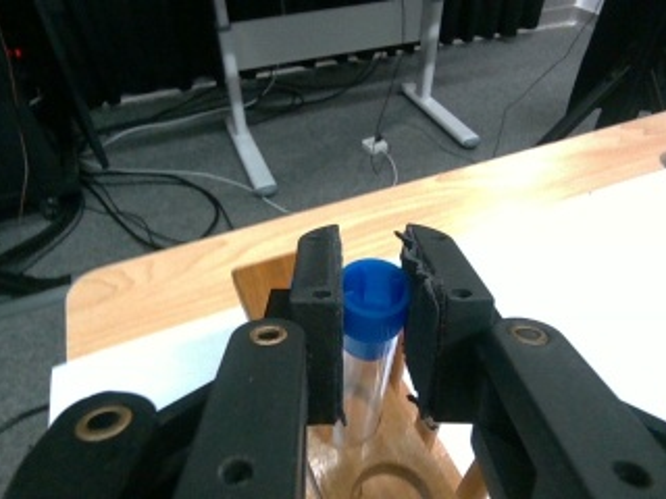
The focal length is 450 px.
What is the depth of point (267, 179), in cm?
137.3
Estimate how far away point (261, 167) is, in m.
1.420
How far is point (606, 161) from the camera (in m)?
0.428
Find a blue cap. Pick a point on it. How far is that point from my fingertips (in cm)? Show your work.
Where the fingertips would meet: at (370, 276), depth ≈ 11.2 cm
Blue cap: at (375, 283), depth ≈ 10.0 cm
Ahead = object depth - fingertip depth = 10.0 - 11.2 = -1.2 cm
Right of the fingertips ≈ 0.0 cm
Down from the fingertips ≈ 0.1 cm
Straight-line distance = √(ahead² + right² + down²) = √((-1.2)² + 0.0² + 0.1²) = 1.2 cm
